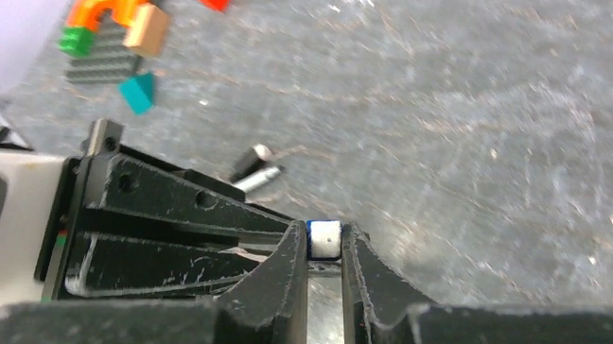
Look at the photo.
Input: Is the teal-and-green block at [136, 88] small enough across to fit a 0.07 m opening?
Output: yes
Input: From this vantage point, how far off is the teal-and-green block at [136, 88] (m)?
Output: about 0.417 m
